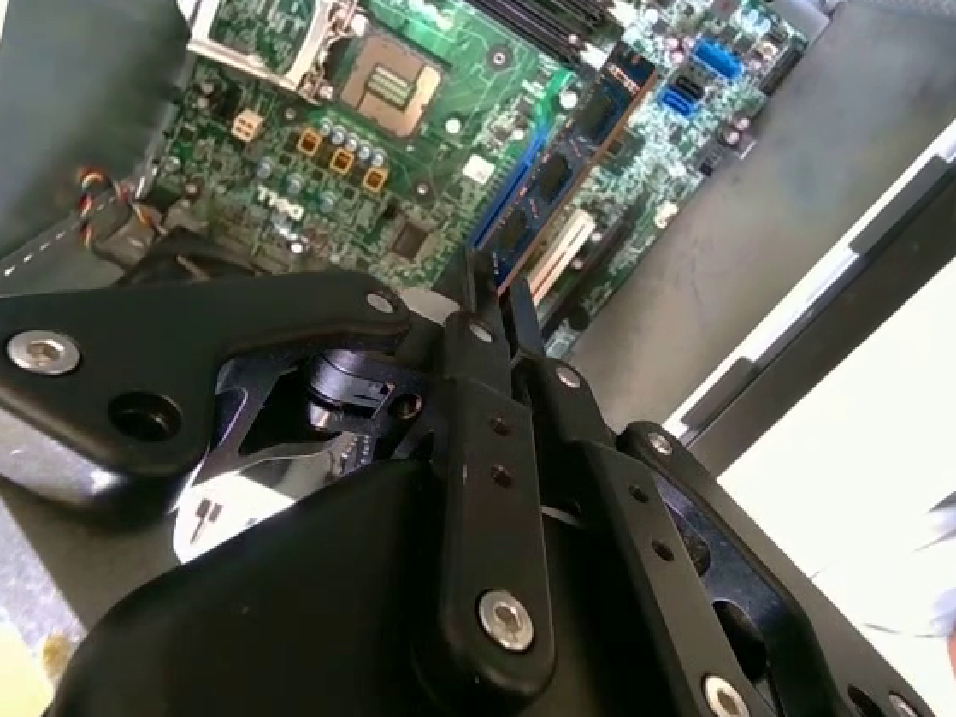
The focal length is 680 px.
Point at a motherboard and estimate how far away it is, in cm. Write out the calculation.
Location: (515, 81)
Edge pixels: (183, 11), (720, 167)
Apparent size = √((720 − 183)² + (167 − 11)²) = 559 px
True size ≈ 25.7 cm
Depth = focal length × true size / apparent size = 680 × 25.7 / 559 = 31.3 cm
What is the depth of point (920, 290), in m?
0.195
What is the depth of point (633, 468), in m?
0.096
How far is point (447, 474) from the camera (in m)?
0.080
